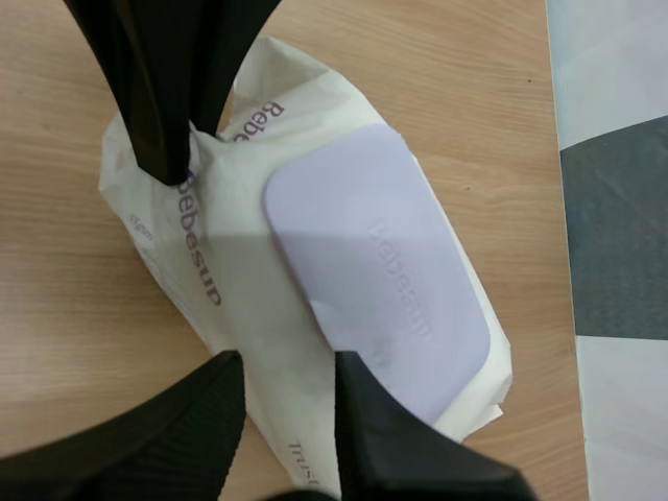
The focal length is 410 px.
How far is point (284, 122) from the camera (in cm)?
14.8
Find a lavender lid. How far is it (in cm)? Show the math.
Pixel: (376, 266)
Edges: (321, 149), (450, 405)
Apparent size = √((450 − 321)² + (405 − 149)²) = 287 px
Real size ≈ 11.0 cm
Distance = focal length × real size / apparent size = 410 × 11.0 / 287 = 15.7 cm
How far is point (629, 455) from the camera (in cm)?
28.5
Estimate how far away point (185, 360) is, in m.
0.189
